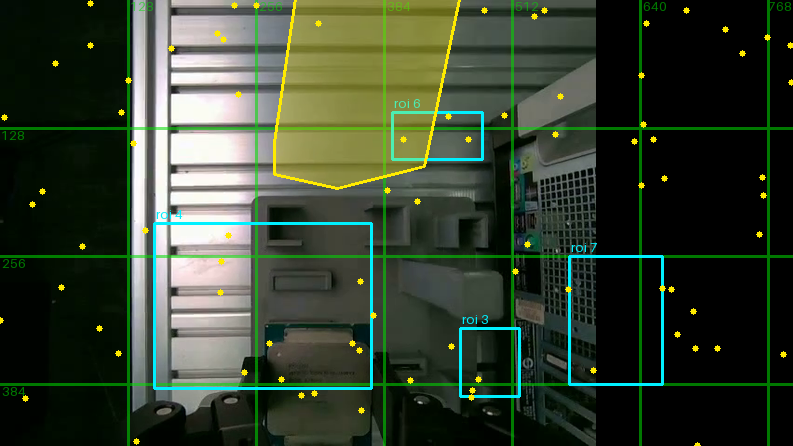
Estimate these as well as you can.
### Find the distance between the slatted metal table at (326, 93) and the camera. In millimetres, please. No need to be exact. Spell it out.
three hundred sixty-eight millimetres

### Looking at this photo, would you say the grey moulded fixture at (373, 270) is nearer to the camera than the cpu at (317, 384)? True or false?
false

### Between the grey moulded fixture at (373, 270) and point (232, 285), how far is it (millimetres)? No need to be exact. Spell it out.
one hundred thirty-seven millimetres

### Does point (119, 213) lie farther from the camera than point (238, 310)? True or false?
true

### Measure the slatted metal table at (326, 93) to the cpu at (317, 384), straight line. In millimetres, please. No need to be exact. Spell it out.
two hundred ninety-five millimetres

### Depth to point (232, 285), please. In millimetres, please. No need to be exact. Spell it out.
three hundred sixty millimetres

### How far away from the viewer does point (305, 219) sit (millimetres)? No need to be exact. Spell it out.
three hundred fifty-six millimetres

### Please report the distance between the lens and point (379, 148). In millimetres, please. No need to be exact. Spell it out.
three hundred sixty-seven millimetres

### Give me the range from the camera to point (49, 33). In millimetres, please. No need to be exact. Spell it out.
one thousand one hundred ninety-four millimetres

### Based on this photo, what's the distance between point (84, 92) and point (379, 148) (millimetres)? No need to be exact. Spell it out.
one thousand one hundred eighty-two millimetres

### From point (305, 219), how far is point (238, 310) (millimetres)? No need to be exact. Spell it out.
one hundred nine millimetres

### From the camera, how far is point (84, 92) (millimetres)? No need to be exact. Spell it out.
one thousand one hundred eighty-eight millimetres

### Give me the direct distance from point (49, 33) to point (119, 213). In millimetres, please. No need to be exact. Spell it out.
six hundred thirty-five millimetres

